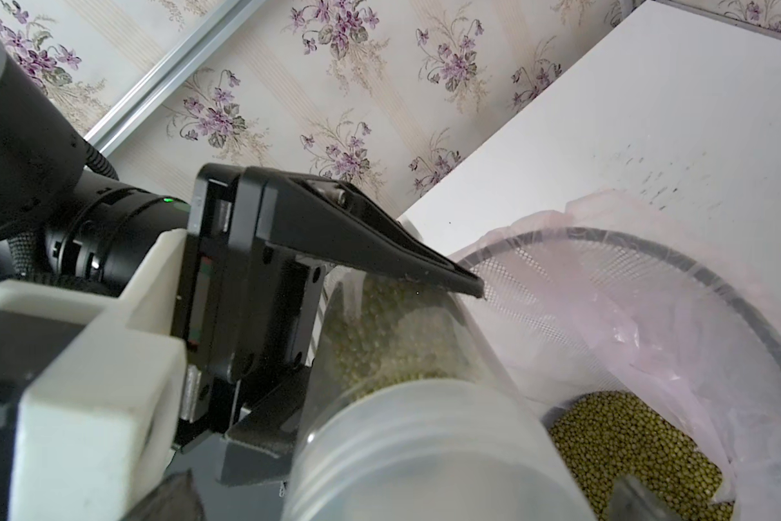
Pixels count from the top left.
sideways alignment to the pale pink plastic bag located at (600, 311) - 13 cm right.
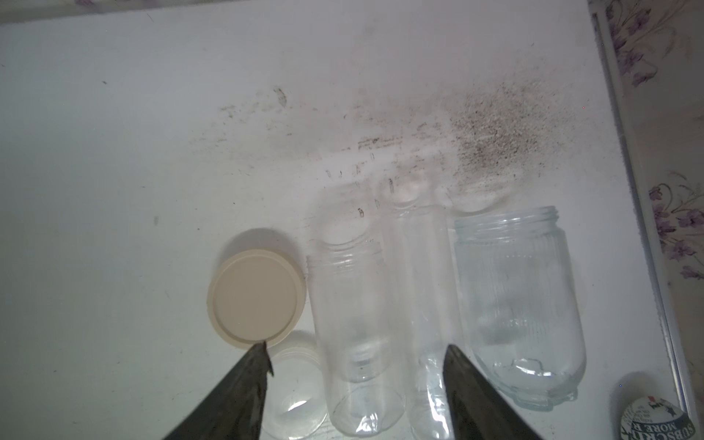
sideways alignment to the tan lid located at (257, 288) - 9 cm left.
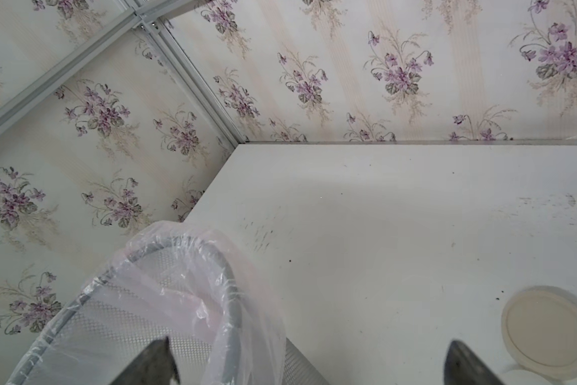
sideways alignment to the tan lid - 26 cm right.
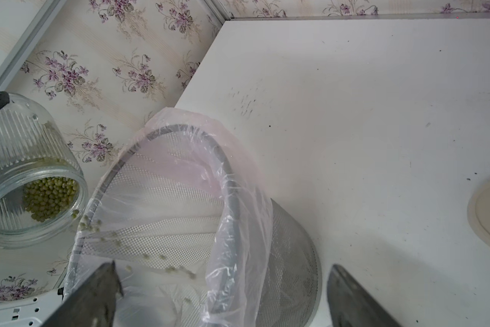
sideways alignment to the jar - 17 cm left.
